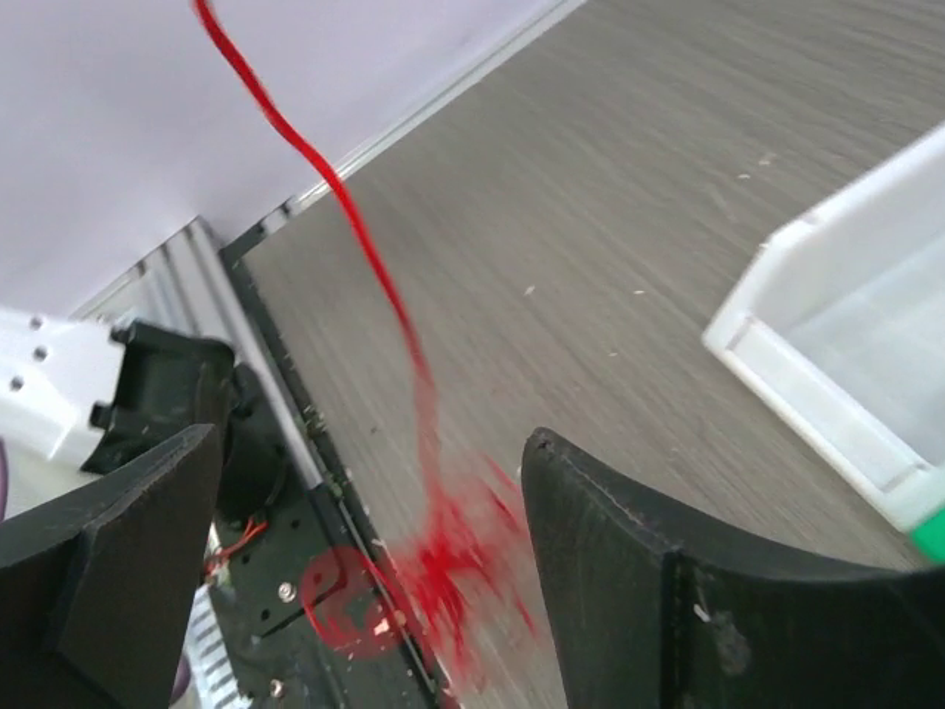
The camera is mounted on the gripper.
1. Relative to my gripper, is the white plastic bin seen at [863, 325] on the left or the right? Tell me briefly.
Right for the white plastic bin.
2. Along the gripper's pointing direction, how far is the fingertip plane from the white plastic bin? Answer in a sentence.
The white plastic bin is 0.140 meters ahead.
